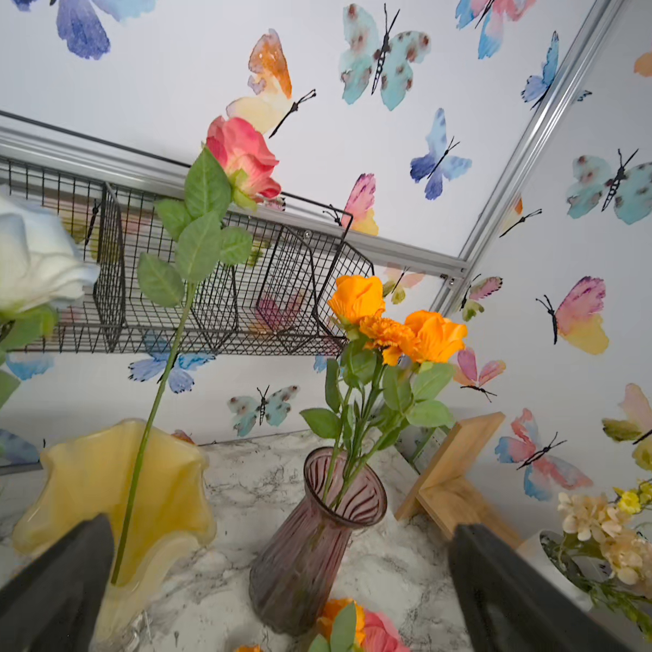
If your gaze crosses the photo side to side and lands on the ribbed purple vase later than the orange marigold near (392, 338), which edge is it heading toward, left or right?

left

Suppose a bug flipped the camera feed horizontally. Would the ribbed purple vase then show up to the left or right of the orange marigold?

right

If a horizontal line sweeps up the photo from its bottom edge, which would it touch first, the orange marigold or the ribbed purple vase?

the ribbed purple vase

